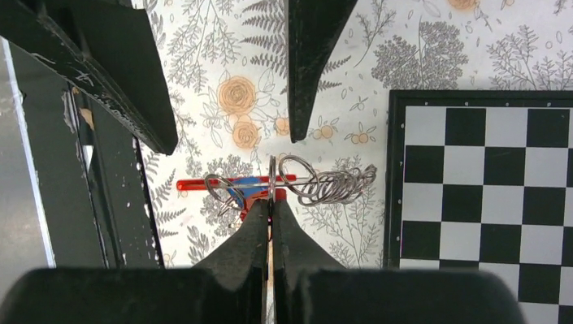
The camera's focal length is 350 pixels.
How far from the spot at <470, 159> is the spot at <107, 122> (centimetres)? approximately 36.4 cm
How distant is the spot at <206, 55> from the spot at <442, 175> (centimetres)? approximately 25.9 cm
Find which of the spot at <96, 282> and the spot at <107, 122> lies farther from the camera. the spot at <107, 122>
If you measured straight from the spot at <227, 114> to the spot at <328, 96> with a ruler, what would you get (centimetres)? approximately 10.5 cm
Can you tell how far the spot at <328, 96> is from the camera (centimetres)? approximately 35.2 cm
